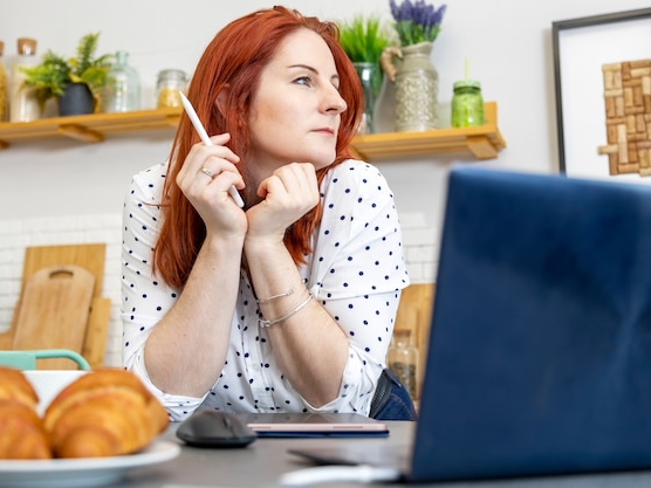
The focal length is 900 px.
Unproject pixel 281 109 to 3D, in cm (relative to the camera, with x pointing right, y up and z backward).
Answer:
(-8, 23, -156)

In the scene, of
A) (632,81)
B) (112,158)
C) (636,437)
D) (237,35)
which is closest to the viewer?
(636,437)

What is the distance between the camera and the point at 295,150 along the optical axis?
5.07ft

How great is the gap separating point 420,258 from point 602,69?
32.7 inches

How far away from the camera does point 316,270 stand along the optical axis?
1485mm

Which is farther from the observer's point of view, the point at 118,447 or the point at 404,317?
the point at 404,317

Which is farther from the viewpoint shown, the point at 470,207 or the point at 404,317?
the point at 404,317

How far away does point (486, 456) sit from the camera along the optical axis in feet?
1.67

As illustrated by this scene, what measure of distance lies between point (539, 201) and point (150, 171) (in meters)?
1.22

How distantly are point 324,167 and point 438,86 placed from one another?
4.99 feet

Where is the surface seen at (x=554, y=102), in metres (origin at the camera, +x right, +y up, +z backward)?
(0.74, 0.46, -2.90)

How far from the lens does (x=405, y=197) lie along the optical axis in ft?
9.96

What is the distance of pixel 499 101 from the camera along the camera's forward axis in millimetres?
2955

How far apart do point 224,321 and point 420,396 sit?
2.94 feet

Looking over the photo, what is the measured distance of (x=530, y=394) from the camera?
0.51m

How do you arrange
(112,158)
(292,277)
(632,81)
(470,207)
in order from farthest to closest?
(112,158)
(632,81)
(292,277)
(470,207)

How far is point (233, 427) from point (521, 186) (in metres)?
0.33

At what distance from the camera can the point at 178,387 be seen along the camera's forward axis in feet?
4.44

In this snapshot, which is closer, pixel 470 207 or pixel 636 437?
pixel 470 207

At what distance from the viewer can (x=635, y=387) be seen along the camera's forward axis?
1.81ft

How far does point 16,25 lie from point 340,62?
2.31 meters

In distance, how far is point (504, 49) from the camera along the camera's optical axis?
2.97 metres

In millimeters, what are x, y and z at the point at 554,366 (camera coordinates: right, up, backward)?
(132, -71, -517)
